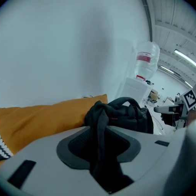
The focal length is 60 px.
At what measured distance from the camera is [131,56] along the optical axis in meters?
0.550

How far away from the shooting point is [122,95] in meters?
0.732

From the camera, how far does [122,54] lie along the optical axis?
457 millimetres

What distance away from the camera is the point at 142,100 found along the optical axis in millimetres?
526

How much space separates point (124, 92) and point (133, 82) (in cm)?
16.8

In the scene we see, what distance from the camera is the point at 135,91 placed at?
586 mm

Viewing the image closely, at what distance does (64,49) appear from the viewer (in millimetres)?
178

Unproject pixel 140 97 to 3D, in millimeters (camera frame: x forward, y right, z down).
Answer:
(531, 448, -6)

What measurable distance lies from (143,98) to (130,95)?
15.1 centimetres

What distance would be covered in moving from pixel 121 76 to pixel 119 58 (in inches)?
8.16

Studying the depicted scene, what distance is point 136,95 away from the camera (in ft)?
1.892

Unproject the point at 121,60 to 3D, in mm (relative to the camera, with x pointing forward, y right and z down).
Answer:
(481, 233, -370)

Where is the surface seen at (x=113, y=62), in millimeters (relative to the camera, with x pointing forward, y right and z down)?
(428, 128, -296)

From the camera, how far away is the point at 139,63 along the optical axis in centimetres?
48.4

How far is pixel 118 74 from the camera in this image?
548 millimetres
